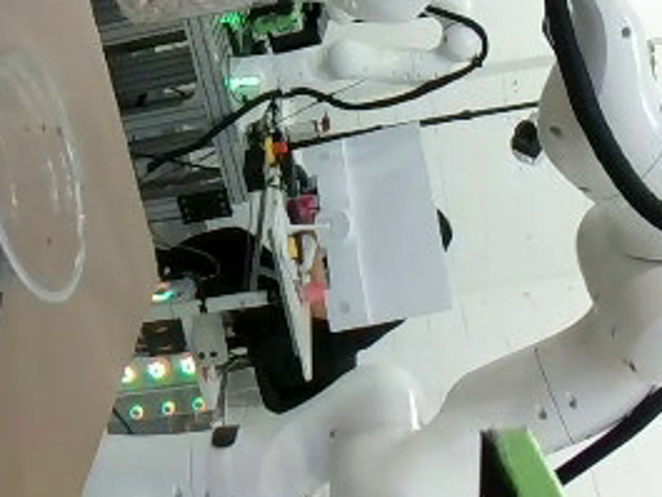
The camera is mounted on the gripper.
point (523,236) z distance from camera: 4383 mm
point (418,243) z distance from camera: 2722 mm
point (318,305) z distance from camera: 3030 mm
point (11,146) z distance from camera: 319 mm
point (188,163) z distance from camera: 2722 mm
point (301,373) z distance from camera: 3126 mm
